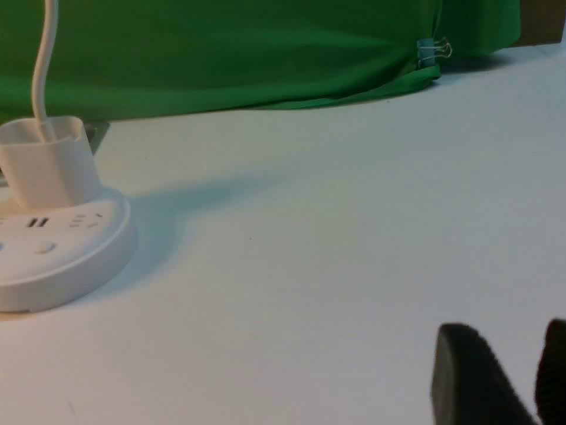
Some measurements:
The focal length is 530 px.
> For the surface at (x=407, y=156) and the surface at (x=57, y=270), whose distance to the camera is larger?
For the surface at (x=407, y=156) versus the surface at (x=57, y=270), the deeper object is the surface at (x=407, y=156).
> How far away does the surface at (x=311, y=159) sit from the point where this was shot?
From where the picture was taken, the surface at (x=311, y=159) is about 531 millimeters away.
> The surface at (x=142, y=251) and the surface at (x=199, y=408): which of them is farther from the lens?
Of the two, the surface at (x=142, y=251) and the surface at (x=199, y=408), the farther is the surface at (x=142, y=251).
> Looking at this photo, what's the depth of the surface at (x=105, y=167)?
Looking through the camera, the surface at (x=105, y=167) is about 566 millimeters away.
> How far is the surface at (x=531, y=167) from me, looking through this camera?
In camera coordinates, the surface at (x=531, y=167) has a depth of 467 millimeters.
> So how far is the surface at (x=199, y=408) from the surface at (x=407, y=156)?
Measured in 3D, the distance from the surface at (x=199, y=408) to the surface at (x=407, y=156) is 316 millimeters.
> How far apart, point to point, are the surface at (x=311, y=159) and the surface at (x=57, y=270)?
The distance separating the surface at (x=311, y=159) and the surface at (x=57, y=270) is roughly 256 millimeters.
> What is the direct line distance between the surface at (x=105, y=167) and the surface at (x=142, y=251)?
The estimated distance from the surface at (x=142, y=251) to the surface at (x=105, y=167) is 172 millimeters.
